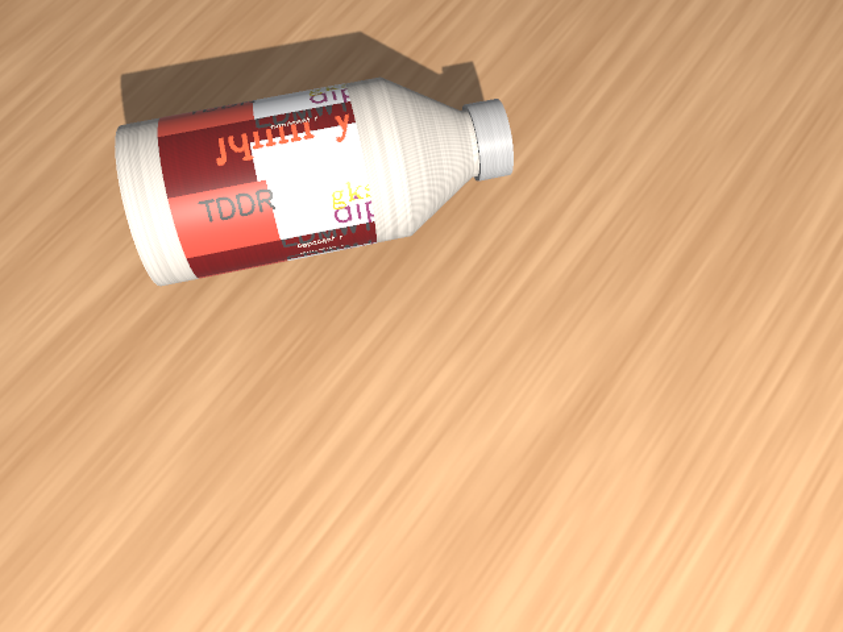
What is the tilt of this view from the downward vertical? Around 24°.
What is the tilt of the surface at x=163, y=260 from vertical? Around 15°.
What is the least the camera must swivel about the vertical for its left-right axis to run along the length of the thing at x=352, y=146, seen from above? Around 13°.
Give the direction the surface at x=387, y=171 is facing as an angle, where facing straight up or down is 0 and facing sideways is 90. Around 42°.
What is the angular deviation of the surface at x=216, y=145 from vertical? Around 87°.
